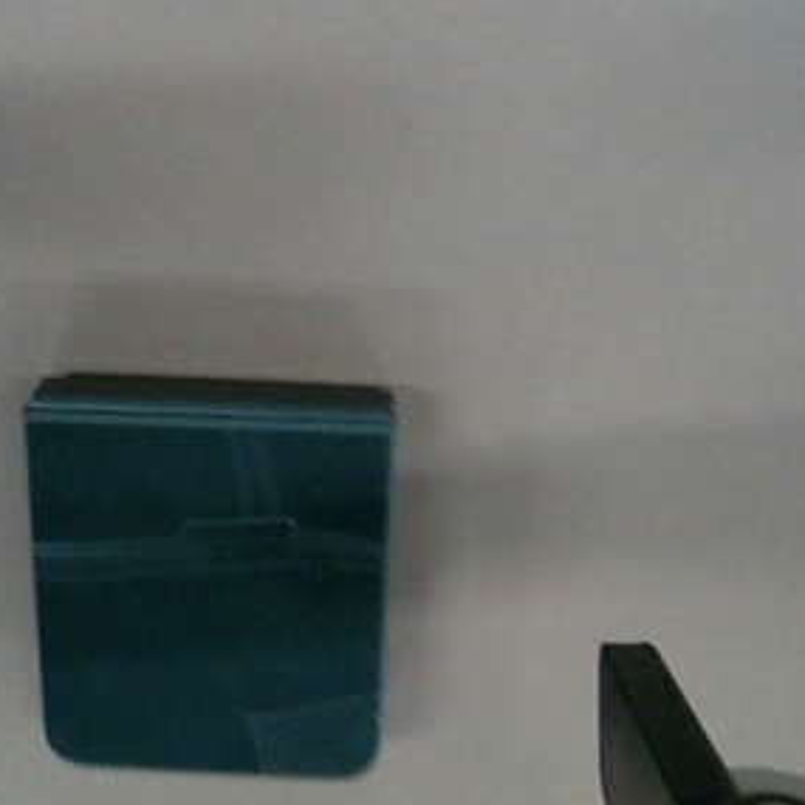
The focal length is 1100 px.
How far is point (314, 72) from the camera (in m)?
0.204
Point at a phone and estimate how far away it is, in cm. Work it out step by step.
Pixel: (213, 580)
Edges: (195, 769), (210, 379)
Size in the image = sqrt((210 - 195)**2 + (769 - 379)**2) = 390 px
Physical size ~ 8.2 cm
Distance from the camera = focal length * physical size / size in the image = 1100 * 8.2 / 390 = 23.1 cm
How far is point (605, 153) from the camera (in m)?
0.206
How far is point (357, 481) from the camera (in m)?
0.208
